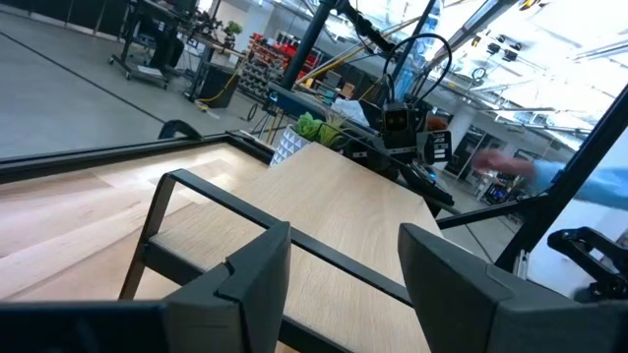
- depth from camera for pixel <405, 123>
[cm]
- 54.8 cm
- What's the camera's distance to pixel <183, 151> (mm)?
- 710 mm
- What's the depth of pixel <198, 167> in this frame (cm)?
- 67.6 cm
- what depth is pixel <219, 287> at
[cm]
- 6.3 cm
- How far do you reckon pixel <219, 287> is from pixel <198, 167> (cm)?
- 65.5 cm
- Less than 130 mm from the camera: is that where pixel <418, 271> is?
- Yes
